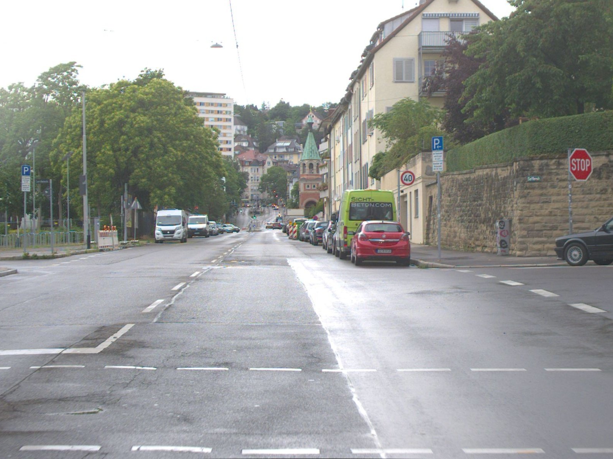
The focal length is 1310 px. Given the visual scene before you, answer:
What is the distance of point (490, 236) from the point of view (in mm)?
47005

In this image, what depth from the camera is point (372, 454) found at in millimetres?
8486

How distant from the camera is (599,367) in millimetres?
13113

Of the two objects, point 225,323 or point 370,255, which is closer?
point 225,323

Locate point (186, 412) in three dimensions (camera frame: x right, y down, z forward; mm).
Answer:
(-927, 1402, 10127)

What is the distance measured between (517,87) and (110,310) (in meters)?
24.4

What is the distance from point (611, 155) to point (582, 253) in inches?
255

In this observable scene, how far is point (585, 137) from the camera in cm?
3883

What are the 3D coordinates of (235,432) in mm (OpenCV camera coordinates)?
(-499, 1417, 9217)

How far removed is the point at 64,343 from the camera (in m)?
15.3

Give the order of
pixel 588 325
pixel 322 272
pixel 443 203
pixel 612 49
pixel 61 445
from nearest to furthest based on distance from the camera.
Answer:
1. pixel 61 445
2. pixel 588 325
3. pixel 322 272
4. pixel 612 49
5. pixel 443 203

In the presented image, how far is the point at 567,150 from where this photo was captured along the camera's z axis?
3929 cm

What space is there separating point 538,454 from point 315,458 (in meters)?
1.46

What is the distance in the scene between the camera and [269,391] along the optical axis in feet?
37.0

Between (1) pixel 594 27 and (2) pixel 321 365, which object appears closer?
(2) pixel 321 365

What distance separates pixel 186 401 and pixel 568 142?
30.2m

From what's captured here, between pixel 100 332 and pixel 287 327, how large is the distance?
250 cm

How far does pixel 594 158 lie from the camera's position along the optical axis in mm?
35988

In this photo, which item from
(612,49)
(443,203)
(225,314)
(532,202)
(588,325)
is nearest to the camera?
(588,325)

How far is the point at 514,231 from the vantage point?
4093 cm

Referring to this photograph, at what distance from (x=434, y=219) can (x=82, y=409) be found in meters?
53.9

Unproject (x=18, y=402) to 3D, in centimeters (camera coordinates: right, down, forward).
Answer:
(-230, 138, 1052)

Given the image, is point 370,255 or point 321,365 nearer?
point 321,365
